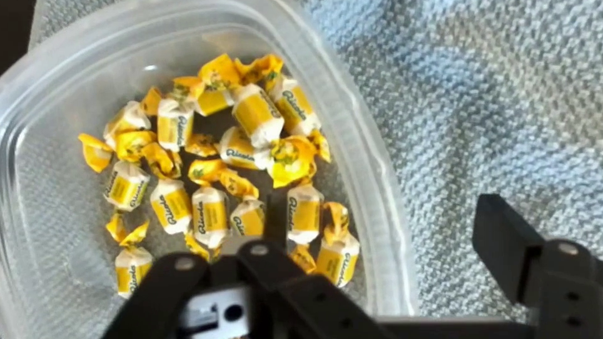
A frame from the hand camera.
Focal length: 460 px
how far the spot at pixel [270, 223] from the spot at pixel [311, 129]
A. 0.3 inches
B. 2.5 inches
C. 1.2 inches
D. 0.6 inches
B.
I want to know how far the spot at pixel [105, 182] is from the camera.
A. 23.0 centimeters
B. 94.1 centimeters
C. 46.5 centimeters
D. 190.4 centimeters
A.
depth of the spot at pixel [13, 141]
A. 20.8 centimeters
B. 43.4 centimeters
A.
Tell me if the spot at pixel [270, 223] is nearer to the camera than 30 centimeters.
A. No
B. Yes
B.
